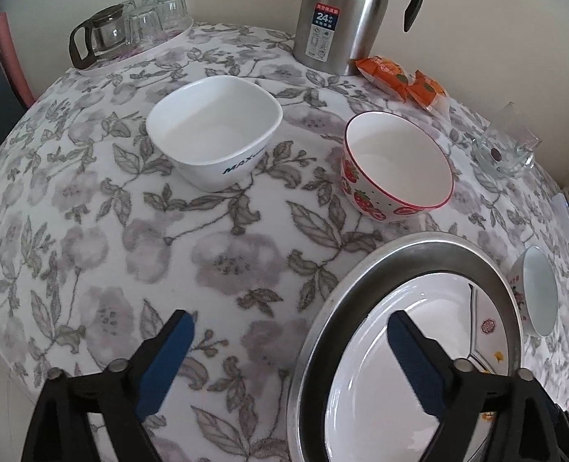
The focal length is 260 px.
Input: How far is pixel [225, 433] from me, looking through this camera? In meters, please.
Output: The z-distance from the camera to pixel [225, 433] is 0.148 meters.
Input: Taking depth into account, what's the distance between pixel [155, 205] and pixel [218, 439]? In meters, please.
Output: The real-world distance between pixel [155, 205] and pixel [218, 439] is approximately 0.213 meters.
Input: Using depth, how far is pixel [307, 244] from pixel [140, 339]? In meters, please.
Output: Pixel [140, 339] lies at a distance from pixel [307, 244] of about 0.165 meters.
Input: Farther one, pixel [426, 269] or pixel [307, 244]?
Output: For pixel [426, 269] versus pixel [307, 244], the deeper object is pixel [307, 244].
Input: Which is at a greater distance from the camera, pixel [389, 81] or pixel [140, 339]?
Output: Between pixel [389, 81] and pixel [140, 339], the object deeper in the scene is pixel [389, 81].
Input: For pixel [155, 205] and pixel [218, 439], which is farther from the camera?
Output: Of pixel [155, 205] and pixel [218, 439], the more distant from the viewpoint is pixel [155, 205].
